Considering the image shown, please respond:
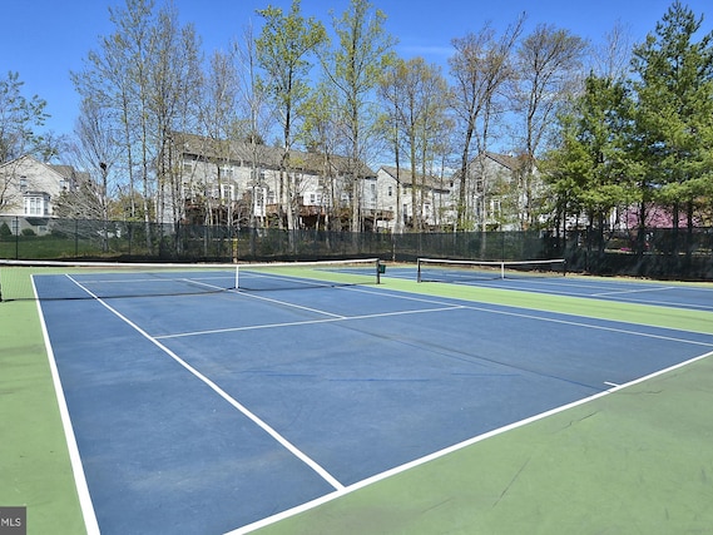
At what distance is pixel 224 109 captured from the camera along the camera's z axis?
31119 millimetres

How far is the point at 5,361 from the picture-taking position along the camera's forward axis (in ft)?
18.3

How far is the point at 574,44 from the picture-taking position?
98.2 feet

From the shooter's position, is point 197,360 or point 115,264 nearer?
point 197,360

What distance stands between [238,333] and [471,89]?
29.4m

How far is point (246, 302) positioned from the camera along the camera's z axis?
36.5 feet

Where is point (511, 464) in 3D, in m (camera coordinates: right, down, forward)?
(1.04, 1.32, 3.25)

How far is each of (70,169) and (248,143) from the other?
44.9 feet

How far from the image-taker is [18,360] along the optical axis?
5656 millimetres

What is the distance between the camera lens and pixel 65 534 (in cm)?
233

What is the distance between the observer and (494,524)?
2.52m

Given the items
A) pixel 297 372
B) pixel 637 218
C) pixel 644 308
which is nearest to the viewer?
pixel 297 372

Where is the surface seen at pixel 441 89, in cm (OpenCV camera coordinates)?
(604, -1266, 3431)

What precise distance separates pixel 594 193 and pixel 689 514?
952 inches

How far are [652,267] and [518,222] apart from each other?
1072cm

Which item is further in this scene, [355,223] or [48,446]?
[355,223]

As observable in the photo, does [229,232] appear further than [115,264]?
Yes

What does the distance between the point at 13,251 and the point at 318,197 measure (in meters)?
33.9

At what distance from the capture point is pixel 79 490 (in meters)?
2.74

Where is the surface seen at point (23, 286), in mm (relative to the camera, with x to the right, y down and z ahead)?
(-9952, 559, 13981)

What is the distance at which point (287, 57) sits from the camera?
95.8ft

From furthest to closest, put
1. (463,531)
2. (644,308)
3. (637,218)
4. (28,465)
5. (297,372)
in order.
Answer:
(637,218), (644,308), (297,372), (28,465), (463,531)

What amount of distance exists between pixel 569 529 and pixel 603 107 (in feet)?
89.3
